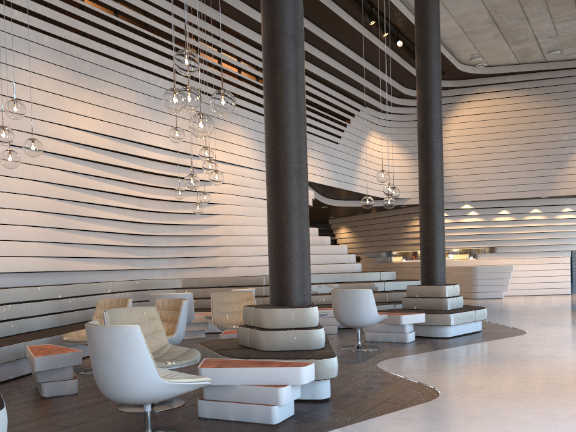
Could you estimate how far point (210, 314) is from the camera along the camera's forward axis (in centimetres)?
895

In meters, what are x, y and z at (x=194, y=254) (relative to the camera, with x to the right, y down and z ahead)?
(-1.58, 0.65, 10.08)

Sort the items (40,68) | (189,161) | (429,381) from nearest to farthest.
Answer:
(429,381) → (40,68) → (189,161)

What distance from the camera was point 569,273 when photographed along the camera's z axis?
676 inches

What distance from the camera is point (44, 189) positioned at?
284 inches

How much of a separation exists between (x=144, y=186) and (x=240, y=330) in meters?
4.39

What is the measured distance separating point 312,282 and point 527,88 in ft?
30.8

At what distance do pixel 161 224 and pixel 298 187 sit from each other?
5100 mm

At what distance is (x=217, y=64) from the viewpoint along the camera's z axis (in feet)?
34.2

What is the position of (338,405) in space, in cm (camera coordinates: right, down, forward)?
(38, 143, 438)

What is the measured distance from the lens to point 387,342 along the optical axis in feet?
25.9

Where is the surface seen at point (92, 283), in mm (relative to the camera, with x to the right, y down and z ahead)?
(-2750, 945, 8311)

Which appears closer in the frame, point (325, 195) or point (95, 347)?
point (95, 347)

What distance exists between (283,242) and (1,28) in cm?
428

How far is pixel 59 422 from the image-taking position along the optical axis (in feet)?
13.4

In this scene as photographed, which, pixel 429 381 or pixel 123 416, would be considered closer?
pixel 123 416

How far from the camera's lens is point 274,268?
5170mm

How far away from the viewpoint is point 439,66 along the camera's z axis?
9.23 meters

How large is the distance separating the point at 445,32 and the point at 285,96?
9.67 metres

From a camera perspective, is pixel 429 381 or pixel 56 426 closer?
pixel 56 426

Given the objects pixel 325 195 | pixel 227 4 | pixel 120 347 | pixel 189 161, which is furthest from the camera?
pixel 325 195

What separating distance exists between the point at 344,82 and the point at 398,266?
6695 millimetres

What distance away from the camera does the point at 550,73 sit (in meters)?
16.1
